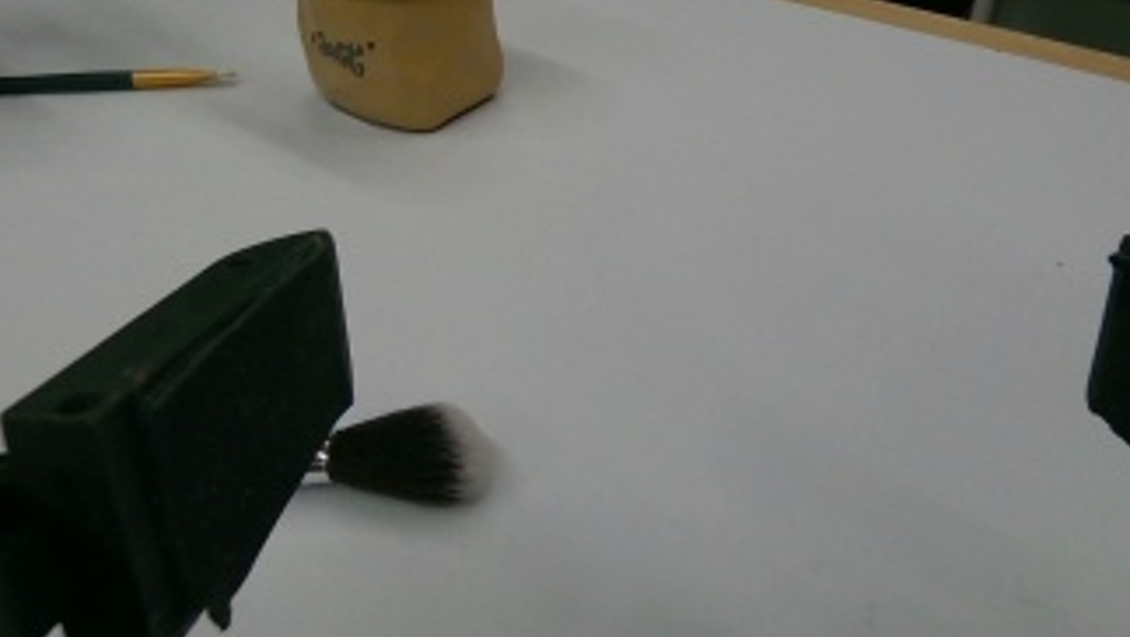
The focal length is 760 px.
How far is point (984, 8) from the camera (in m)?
1.57
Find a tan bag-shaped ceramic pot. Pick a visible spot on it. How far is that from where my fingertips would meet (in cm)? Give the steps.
Where the fingertips would meet: pixel (709, 271), depth ≈ 11.2 cm
Tan bag-shaped ceramic pot: pixel (404, 15), depth ≈ 28.5 cm
Ahead = object depth - fingertip depth = 28.5 - 11.2 = 17.3 cm
Right of the fingertips ≈ -10.1 cm
Down from the fingertips ≈ -8.6 cm
Total distance = sqrt(ahead^2 + right^2 + down^2) = sqrt(17.3^2 + (-10.1)^2 + (-8.6)^2) = 21.8 cm
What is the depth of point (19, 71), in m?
0.34
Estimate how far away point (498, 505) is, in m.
0.18
